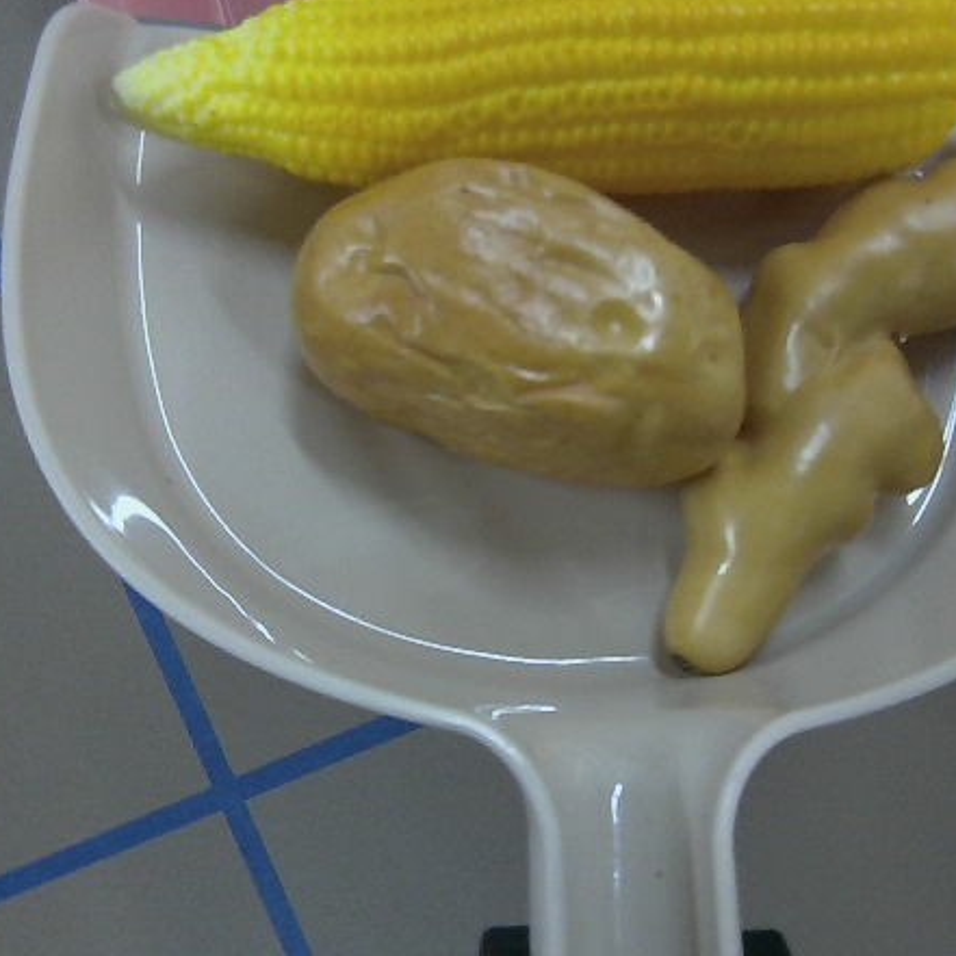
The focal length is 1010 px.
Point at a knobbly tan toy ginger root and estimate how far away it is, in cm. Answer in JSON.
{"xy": [920, 256], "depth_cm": 19.9}
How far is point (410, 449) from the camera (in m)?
0.205
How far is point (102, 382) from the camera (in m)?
0.186
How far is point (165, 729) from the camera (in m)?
0.395
